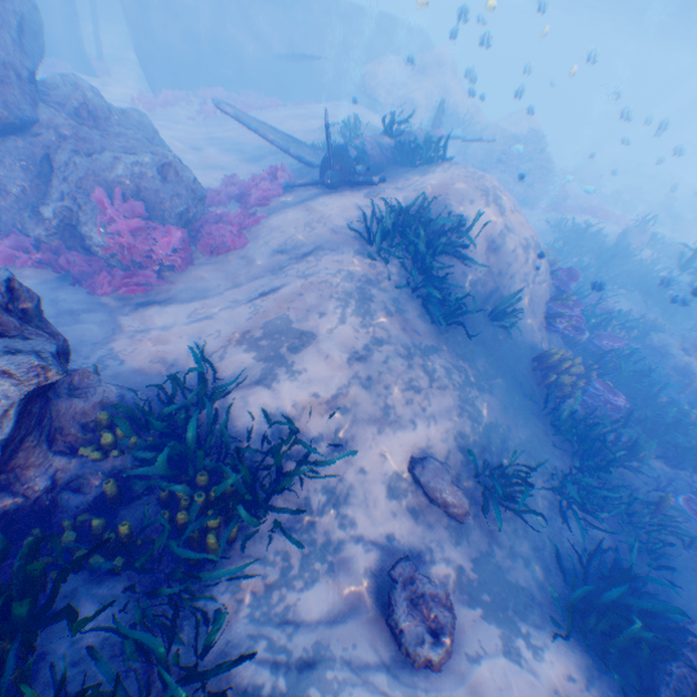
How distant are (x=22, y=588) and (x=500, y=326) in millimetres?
9648

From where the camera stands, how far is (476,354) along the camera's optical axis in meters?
9.59

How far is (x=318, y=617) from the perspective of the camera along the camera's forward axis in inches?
200

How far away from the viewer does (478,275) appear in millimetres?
10409

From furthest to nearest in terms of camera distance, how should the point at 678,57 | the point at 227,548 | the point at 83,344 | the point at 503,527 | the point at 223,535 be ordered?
the point at 678,57 > the point at 83,344 > the point at 503,527 > the point at 227,548 > the point at 223,535

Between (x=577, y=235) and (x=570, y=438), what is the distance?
14.1m

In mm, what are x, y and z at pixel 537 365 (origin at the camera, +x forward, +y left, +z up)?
(10147, -4553, -429)

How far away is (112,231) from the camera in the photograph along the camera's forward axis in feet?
29.9

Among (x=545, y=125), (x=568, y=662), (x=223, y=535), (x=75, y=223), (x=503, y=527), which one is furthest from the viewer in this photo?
(x=545, y=125)

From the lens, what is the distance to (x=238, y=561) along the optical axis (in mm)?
5389

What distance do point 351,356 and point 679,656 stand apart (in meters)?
6.27

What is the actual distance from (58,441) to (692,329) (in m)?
21.0

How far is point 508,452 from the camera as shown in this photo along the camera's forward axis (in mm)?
8331

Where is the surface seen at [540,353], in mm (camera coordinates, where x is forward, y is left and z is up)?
(10264, -4662, -151)

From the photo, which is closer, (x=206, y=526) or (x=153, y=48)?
(x=206, y=526)

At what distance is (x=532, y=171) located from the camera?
25562 mm

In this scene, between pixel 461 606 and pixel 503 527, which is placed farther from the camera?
pixel 503 527

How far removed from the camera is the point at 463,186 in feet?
36.0

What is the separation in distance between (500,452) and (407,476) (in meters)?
2.43

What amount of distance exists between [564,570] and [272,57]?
32.0 meters

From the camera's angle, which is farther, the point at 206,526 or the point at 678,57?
the point at 678,57

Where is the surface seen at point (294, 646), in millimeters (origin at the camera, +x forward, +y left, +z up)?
(4704, 645, -3520)

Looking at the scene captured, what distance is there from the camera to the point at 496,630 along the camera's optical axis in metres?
5.92
